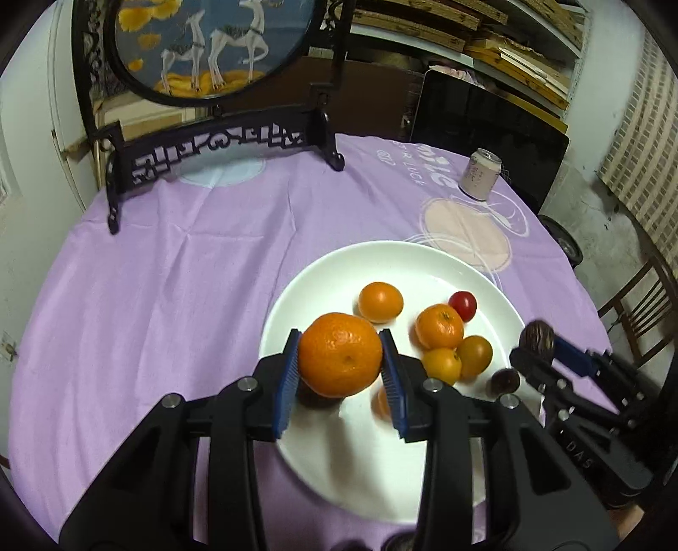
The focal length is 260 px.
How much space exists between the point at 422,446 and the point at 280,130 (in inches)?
18.35

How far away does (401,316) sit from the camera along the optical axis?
9.45 inches

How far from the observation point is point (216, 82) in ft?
0.860

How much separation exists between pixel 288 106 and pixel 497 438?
45.4cm

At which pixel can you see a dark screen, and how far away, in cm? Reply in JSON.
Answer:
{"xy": [487, 127], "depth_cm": 91.8}

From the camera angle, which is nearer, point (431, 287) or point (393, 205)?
point (431, 287)

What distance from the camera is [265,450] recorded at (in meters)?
0.151

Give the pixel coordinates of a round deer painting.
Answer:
(203, 46)

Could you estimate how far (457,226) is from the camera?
14.23 inches

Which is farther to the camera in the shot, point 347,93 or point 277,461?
point 347,93

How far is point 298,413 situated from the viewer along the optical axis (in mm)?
164

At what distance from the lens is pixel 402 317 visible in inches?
9.43

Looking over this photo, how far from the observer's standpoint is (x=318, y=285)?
22.6 cm

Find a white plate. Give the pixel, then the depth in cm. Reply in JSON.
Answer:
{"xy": [322, 271], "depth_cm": 23.0}

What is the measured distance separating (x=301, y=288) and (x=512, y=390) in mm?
213

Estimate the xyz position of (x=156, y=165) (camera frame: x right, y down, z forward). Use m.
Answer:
(-0.281, -0.159, 0.305)

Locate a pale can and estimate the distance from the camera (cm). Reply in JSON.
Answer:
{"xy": [481, 173], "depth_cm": 40.1}

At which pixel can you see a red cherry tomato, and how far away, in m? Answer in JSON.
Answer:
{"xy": [462, 305], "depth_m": 0.228}

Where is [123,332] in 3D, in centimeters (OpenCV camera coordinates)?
(-20.9, 6.1, 18.2)

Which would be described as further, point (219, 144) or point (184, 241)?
point (219, 144)

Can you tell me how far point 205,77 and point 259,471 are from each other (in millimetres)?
437

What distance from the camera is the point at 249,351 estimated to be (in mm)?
197
